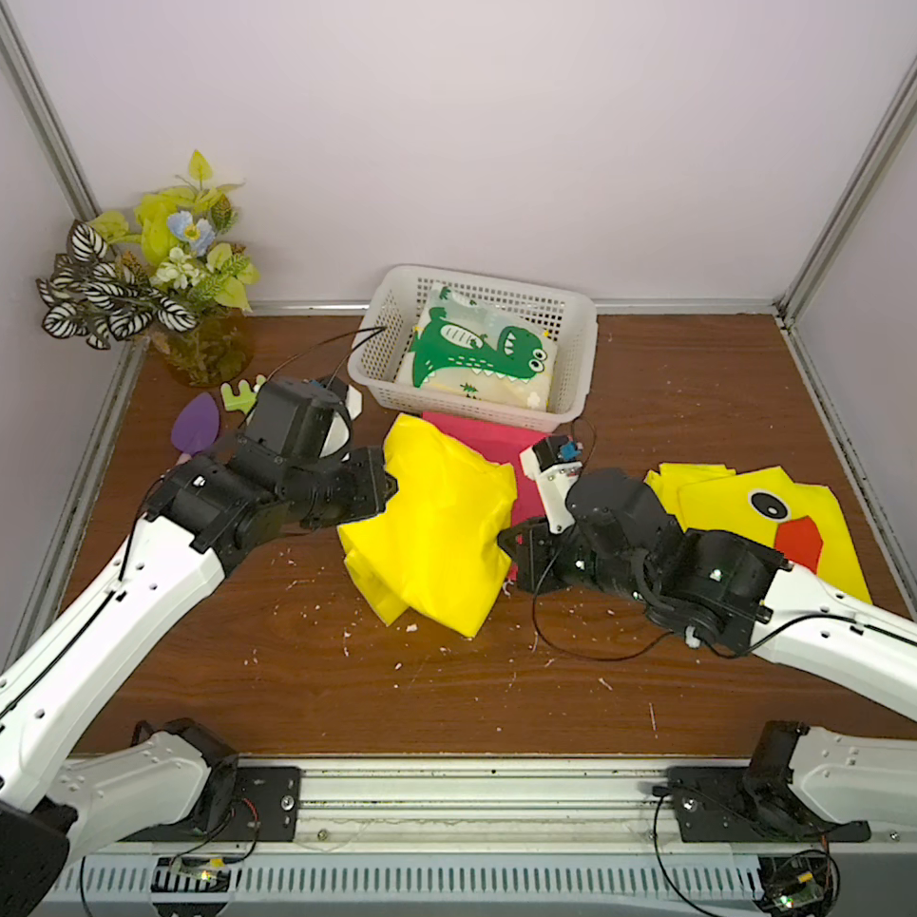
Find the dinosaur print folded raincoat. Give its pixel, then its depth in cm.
(470, 345), 108.4 cm
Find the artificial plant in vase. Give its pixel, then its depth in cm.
(176, 272), 96.2 cm
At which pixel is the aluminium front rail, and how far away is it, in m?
(357, 834), 0.736 m
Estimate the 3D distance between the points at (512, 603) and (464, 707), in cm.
14.0
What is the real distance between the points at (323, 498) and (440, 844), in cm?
41.6
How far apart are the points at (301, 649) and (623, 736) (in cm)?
39.7
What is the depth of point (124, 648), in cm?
44.8
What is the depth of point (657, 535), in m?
0.554
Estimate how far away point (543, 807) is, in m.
0.763
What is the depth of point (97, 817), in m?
0.504
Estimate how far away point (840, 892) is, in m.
0.693
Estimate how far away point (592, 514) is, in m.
0.552
